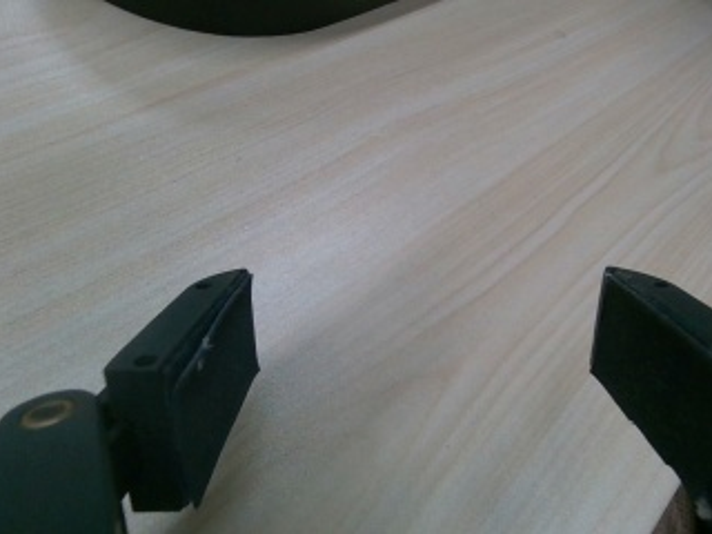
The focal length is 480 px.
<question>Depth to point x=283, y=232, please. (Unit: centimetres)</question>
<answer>14.6 cm</answer>
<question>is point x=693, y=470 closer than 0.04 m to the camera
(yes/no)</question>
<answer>no</answer>
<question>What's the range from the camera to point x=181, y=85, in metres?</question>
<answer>0.160 m</answer>
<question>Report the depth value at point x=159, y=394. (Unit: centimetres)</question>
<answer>6.5 cm</answer>
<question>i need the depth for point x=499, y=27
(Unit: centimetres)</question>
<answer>21.6 cm</answer>
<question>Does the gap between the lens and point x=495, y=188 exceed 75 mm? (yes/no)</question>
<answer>yes</answer>
